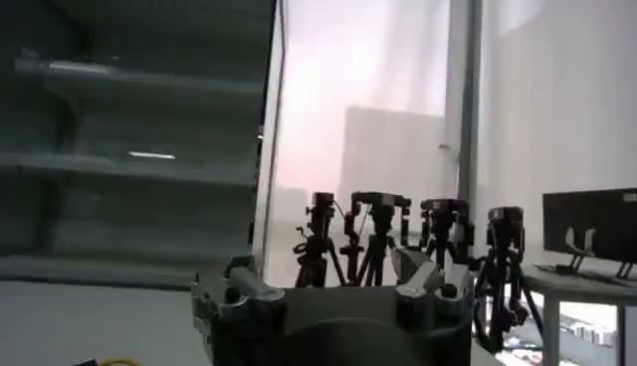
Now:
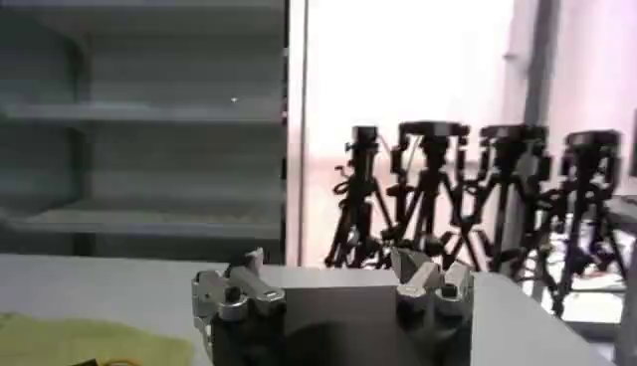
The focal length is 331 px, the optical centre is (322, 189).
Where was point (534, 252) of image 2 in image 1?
hidden
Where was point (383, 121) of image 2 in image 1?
[338, 192]
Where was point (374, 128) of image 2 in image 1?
[331, 195]
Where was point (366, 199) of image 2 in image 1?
[323, 255]
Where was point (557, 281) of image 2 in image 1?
[490, 339]
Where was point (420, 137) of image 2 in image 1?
[370, 205]
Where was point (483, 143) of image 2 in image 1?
[423, 215]
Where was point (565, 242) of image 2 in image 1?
[492, 303]
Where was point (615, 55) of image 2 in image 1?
[522, 152]
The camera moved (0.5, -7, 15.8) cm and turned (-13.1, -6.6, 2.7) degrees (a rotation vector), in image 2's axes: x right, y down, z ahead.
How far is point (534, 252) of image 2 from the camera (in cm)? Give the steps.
Same point in image 1: hidden, so can't triangulate
Depth by eye ≈ 114.4 cm
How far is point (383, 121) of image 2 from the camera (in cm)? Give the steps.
Same point in image 1: (338, 192)
Lens distortion: small
Without the rotation = (338, 192) rotated by (13.1, 6.6, -2.7) degrees = (376, 113)
Shift in y = 113 - 121 = -8 px, too small to triangulate
Depth by eye ≈ 156.2 cm
